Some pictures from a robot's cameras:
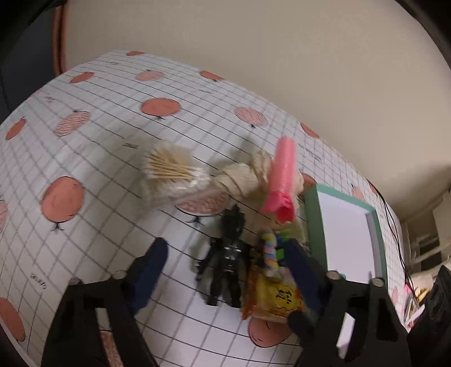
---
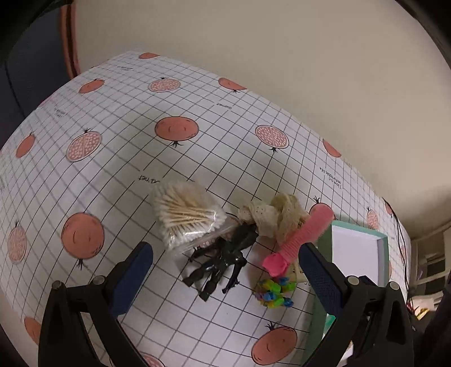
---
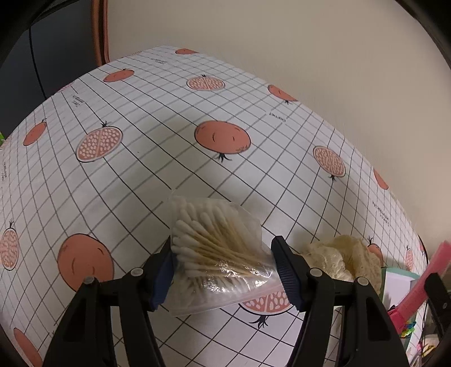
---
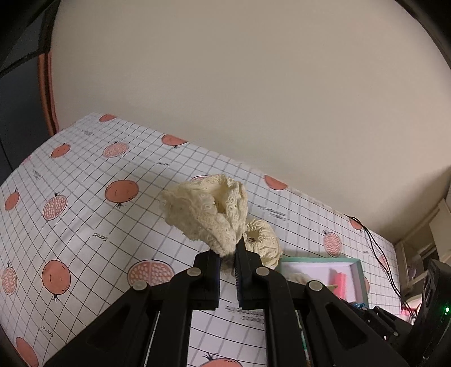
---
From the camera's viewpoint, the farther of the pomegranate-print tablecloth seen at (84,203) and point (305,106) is point (305,106).
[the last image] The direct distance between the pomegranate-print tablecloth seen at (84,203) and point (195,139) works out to 34.7 centimetres.
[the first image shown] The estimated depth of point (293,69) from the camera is 34.1 centimetres.
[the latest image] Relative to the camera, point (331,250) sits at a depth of 32.5 centimetres.
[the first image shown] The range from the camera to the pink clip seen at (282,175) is 17.5 centimetres.
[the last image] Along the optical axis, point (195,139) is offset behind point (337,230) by 11.8 centimetres.
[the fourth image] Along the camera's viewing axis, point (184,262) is 24.8 centimetres out.
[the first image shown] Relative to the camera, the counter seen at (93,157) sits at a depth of 17.6 centimetres.
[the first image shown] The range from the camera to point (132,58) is 33.7 centimetres.
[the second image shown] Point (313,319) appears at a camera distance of 17.9 centimetres.
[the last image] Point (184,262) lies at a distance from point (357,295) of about 37.7 centimetres.
